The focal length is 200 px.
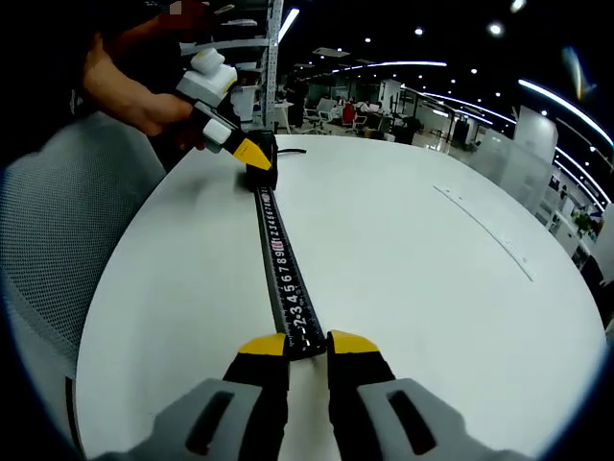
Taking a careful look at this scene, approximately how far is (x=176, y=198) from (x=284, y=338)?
0.948 ft

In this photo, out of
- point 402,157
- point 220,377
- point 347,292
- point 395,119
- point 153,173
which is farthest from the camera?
point 395,119

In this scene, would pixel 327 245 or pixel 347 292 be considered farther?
pixel 327 245

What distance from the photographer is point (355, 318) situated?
144mm

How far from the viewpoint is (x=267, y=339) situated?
9.1 centimetres

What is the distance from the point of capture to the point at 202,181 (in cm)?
31.3

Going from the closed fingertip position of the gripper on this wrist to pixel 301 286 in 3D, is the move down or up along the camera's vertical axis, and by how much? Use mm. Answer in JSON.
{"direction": "up", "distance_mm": 25}

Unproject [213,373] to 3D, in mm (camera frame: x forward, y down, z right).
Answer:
(100, 89, -64)

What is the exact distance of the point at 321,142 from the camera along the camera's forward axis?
57.8cm

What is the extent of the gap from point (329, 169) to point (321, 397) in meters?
0.372

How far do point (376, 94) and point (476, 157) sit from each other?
10.569 ft

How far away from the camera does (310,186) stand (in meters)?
0.315

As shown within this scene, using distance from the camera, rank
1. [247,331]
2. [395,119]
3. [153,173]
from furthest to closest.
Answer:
[395,119]
[153,173]
[247,331]

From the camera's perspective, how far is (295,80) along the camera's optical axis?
3.671m

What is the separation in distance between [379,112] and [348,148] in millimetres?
4794

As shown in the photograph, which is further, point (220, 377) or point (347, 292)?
point (347, 292)

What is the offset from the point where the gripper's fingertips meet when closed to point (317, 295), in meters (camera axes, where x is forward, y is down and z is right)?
(0.034, -0.015, 0.001)

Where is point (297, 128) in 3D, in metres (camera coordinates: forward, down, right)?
(3.971, -2.368, -0.287)

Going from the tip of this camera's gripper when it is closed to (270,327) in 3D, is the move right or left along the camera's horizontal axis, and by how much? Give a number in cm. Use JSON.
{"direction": "left", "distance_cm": 3.3}

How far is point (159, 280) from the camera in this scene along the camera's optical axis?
0.148 metres

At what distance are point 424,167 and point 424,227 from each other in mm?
363

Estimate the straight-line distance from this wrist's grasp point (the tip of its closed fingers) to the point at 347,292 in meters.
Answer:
0.049

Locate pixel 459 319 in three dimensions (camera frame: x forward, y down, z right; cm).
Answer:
(14.1, 7.7, 13.8)

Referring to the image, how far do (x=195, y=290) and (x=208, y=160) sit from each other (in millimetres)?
371

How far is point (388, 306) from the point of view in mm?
154

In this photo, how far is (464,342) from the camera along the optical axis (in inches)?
4.77

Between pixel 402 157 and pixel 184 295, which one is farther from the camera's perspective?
pixel 402 157
